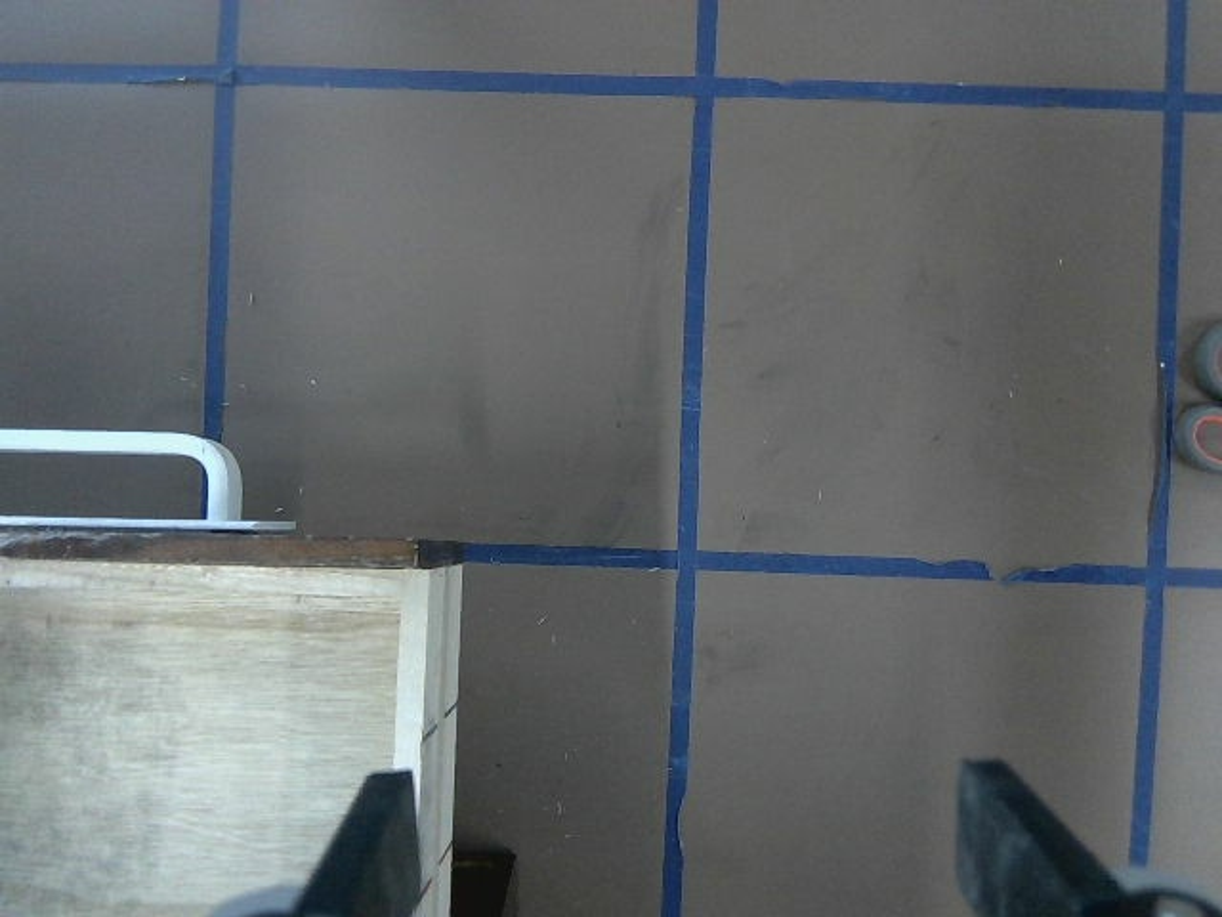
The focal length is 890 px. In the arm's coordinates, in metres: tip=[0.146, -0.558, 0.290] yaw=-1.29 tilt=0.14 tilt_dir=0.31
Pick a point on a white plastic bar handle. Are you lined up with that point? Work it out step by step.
White plastic bar handle: pixel (222, 472)
Going straight down, the gripper lands at: (647, 596)
Gap right in the image ≈ -0.152 m
Gap up in the image ≈ 0.062 m
Image right, in the arm's axes = (cos(yaw), sin(yaw)) = (cos(-1.29), sin(-1.29)) = (0.277, -0.961)
Image up, in the arm's axes = (-sin(yaw), cos(yaw)) = (0.961, 0.277)
Move = gap right · image right + gap up · image up = -0.152 · (0.277, -0.961) + 0.062 · (0.961, 0.277) = (0.017, 0.163) m
Target = tip + move = (0.146, -0.558) + (0.017, 0.163) = (0.163, -0.395) m
Distance to move = √(0.017² + 0.163²) = 0.164 m
Lined up (within 0.02 m)? 0.164 ≥ 0.02, so no
